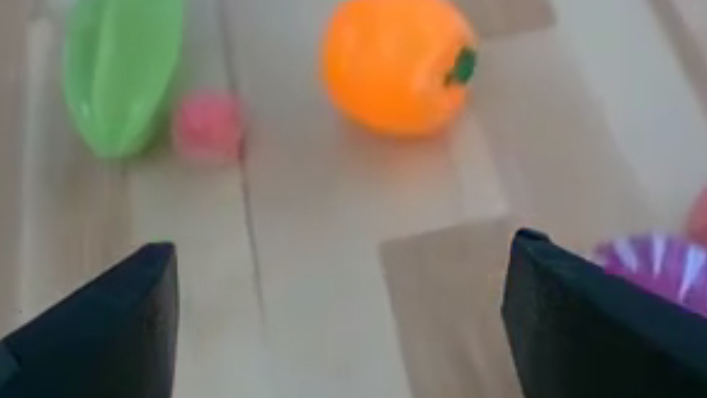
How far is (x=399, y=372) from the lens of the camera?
257 millimetres

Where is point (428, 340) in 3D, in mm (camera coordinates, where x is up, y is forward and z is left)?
(-45, 261, -23)

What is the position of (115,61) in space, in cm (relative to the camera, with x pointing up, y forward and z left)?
(5.1, 28.3, 8.9)

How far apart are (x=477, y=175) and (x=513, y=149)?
17mm

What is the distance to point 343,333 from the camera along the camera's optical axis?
0.265m

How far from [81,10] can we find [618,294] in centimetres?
26.5

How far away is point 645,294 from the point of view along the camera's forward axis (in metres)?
0.090

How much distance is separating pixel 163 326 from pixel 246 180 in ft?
0.664

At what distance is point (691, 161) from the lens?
0.283m

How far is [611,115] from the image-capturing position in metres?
0.294

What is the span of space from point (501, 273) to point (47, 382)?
0.218 meters

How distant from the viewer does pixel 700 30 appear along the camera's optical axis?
1.010 feet

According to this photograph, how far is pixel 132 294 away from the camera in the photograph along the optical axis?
86 mm

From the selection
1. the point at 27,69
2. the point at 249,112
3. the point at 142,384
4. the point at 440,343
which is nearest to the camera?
the point at 142,384

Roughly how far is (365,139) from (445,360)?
0.087 m

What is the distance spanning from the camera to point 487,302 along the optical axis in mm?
266

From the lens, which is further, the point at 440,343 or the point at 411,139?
the point at 411,139

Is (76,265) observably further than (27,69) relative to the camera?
No

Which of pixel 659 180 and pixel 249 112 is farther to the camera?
pixel 249 112

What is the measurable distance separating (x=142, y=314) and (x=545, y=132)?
0.230 meters

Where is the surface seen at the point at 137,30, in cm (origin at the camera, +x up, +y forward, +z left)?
(6.4, 28.8, 8.2)

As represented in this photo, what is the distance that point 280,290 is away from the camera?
274mm

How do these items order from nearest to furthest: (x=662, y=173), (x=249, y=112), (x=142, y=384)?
(x=142, y=384), (x=662, y=173), (x=249, y=112)
